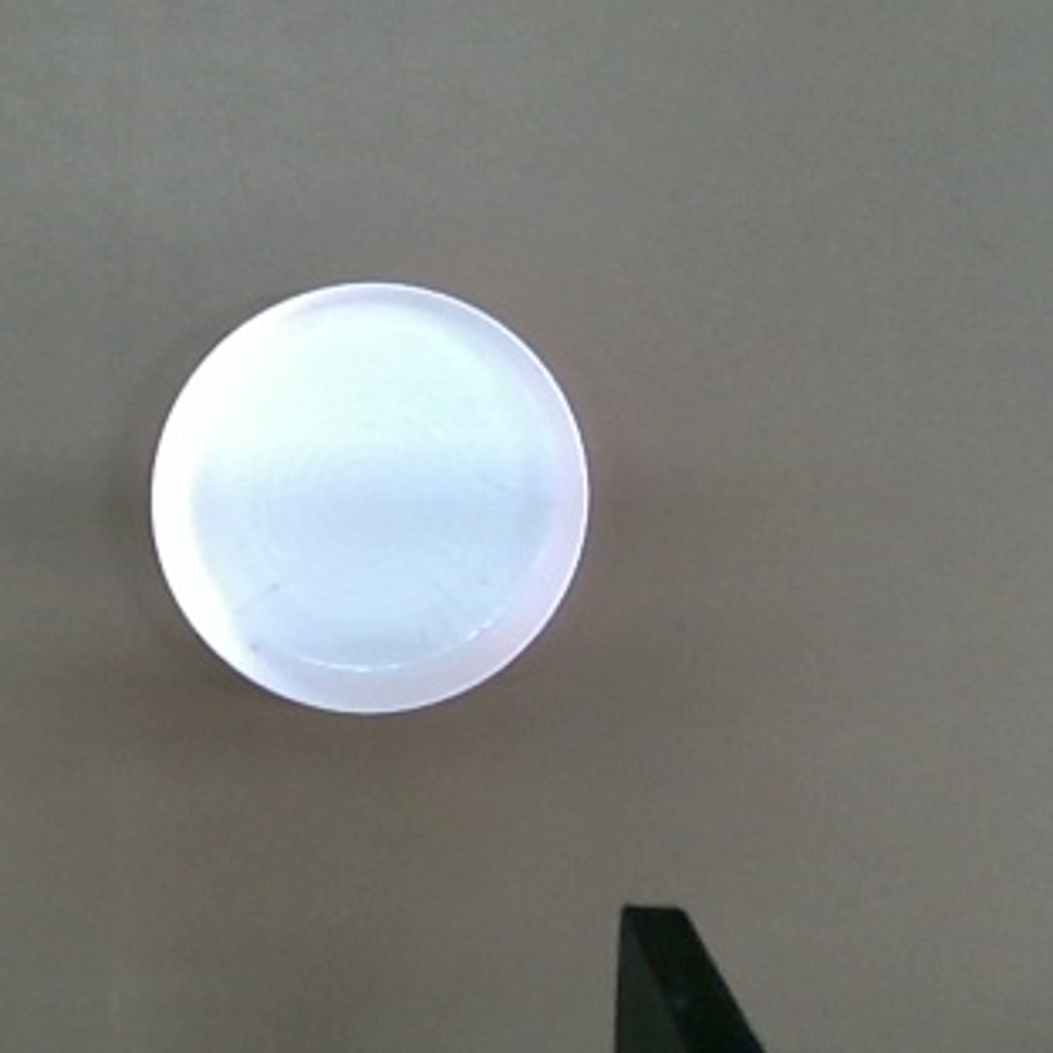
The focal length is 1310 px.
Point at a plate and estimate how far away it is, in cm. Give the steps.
Pixel: (372, 457)
Edge pixels: (153, 499), (585, 499)
Apparent size = 585 - 153 = 432 px
Physical size: about 18.4 cm
Depth = focal length * physical size / apparent size = 1310 * 18.4 / 432 = 55.8 cm
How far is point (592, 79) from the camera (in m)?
0.546
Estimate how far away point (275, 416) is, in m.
0.561
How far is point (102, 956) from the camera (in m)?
0.596
